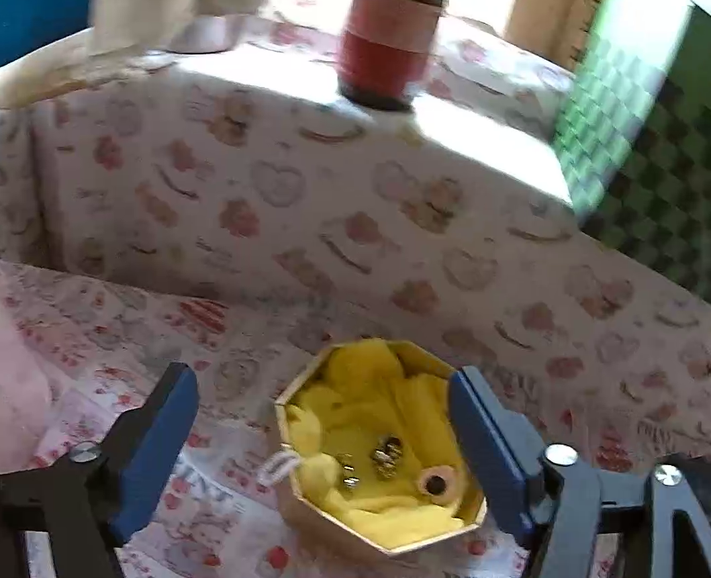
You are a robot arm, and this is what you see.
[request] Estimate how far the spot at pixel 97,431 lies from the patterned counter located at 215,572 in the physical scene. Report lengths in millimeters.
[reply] 102
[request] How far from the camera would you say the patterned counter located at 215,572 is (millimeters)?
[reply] 155
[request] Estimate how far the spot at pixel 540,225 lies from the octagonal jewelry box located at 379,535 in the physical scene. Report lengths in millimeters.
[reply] 185
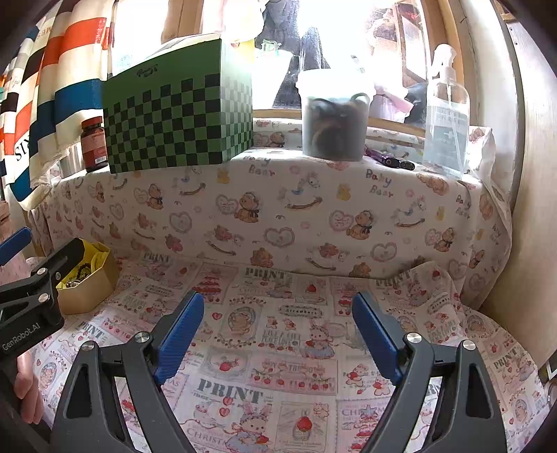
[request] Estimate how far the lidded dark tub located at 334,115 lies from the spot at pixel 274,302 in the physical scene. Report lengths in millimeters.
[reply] 214
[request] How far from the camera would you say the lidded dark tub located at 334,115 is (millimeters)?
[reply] 200
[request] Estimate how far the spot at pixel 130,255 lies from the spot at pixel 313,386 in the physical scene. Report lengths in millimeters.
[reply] 324
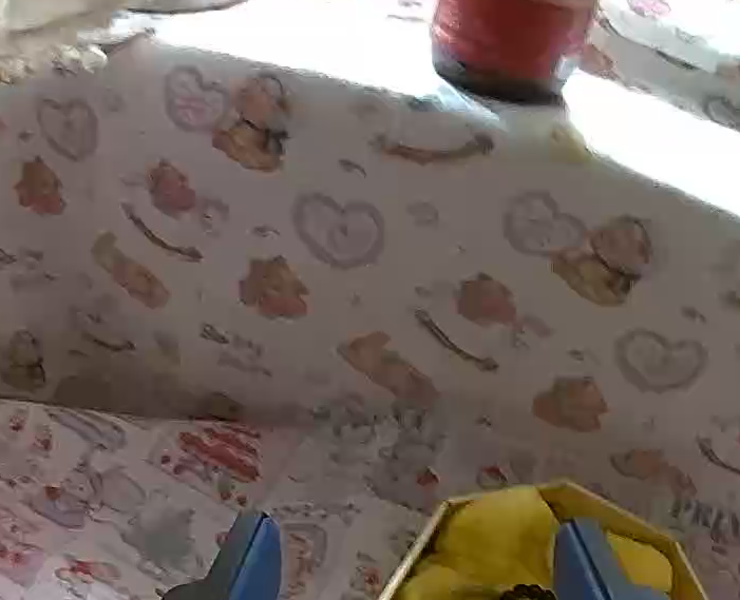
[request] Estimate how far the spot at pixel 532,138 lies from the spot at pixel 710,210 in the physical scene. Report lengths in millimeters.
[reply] 64
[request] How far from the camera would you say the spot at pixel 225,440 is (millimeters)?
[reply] 287
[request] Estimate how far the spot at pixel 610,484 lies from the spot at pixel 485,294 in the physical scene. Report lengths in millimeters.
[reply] 113
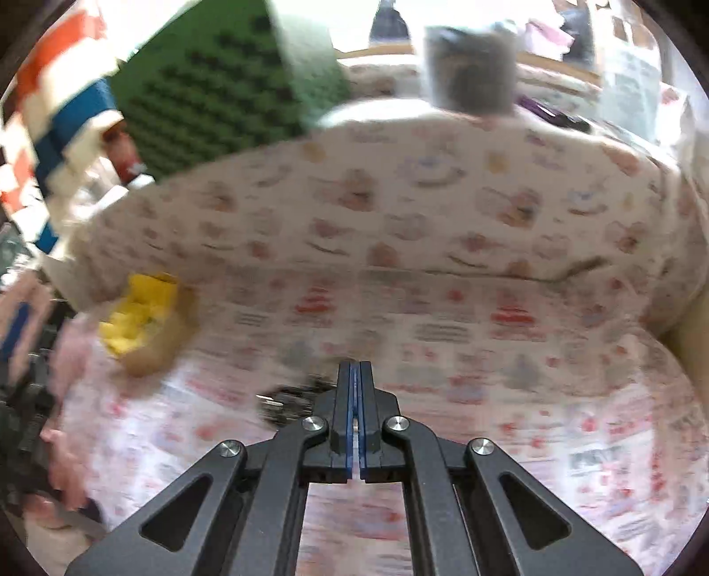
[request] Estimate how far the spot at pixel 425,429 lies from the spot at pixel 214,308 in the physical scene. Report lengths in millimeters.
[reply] 260
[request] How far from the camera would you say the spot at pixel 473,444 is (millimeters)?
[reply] 64
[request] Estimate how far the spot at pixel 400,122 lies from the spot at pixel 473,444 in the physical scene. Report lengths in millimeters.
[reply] 182
